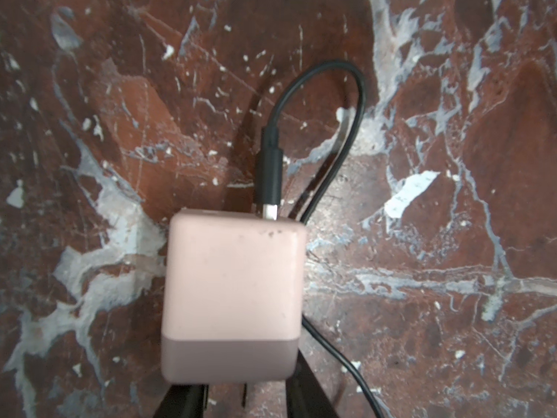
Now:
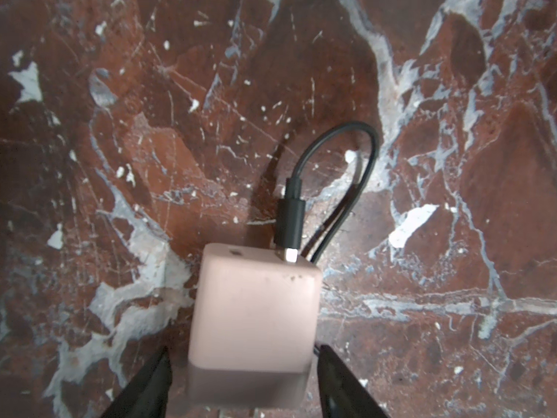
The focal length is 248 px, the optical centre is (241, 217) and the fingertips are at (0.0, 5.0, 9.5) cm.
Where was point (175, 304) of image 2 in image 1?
[148, 273]
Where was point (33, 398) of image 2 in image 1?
out of view
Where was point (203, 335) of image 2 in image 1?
[174, 301]
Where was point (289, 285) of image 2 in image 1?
[267, 242]
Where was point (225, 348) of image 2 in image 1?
[199, 315]
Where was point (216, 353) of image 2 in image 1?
[190, 322]
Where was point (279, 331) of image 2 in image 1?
[259, 294]
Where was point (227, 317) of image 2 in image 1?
[198, 279]
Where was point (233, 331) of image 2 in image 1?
[208, 292]
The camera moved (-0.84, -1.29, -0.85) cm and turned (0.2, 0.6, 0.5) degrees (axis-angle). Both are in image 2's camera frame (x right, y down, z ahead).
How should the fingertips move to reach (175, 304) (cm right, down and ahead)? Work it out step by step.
Match in image 1: (148, 273)
Lens distortion: small
Without the rotation = (148, 273) rotated by (-0.2, -0.6, -0.5) degrees = (145, 275)
Shift in x = 145 - 175 = -30 px
Pixels from centre = 145 - 241 = -96 px
Depth = (focal length × move right - pixels from centre × move ahead) / shift = (248 × (-0.84) - (-96) × (-0.85)) / (-30) = (-208.32 - 81.6) / (-30) = -289.92 / (-30) = 9.7 cm
Right of the camera ≈ -2.6 cm
Down from the camera ≈ 3.2 cm
From the fingertips = (right, down, depth) - fingertips = (-2.6, 3.2, 9.7) - (0.0, 5.0, 9.5) = (-2.6, -1.8, 0.2) cm
Between the fingers? maybe
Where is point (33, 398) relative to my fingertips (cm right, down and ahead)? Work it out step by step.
Match in image 1: out of view, so can't triangulate
Depth ≈ 9.5 cm
Right of the camera ≈ -8.0 cm
Down from the camera ≈ 6.5 cm
From the fingertips = (right, down, depth) - fingertips = (-8.0, 6.5, 9.5) - (0.0, 5.0, 9.5) = (-8.0, 1.5, 0.0) cm
Between the fingers? no
